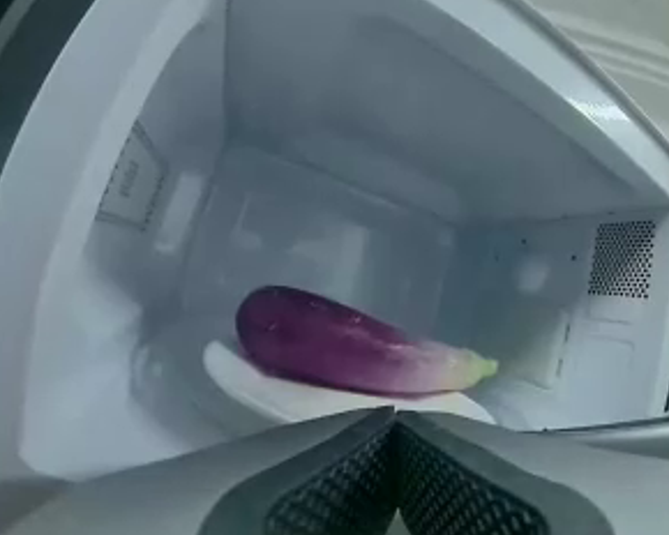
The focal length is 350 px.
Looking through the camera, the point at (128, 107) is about 3 inches away.
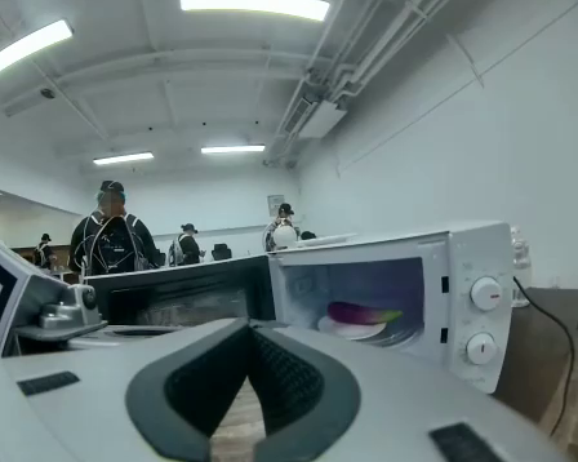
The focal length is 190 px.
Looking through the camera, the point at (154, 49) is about 57 inches away.
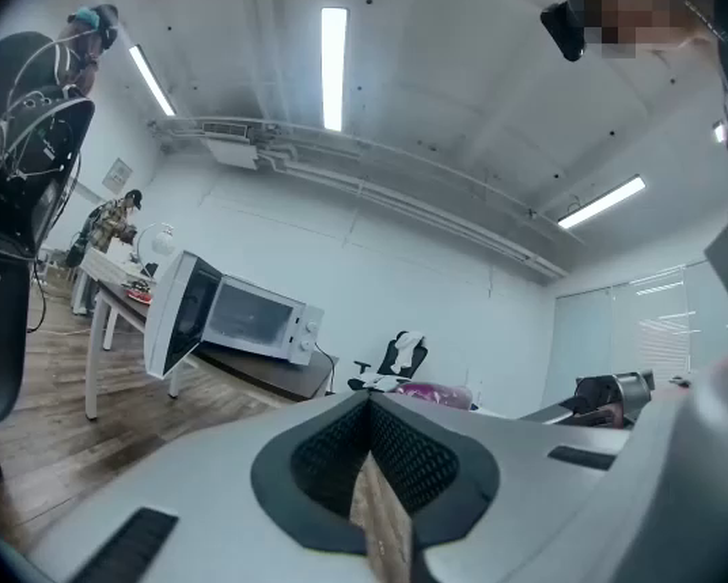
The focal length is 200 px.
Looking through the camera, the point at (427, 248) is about 120 inches away.
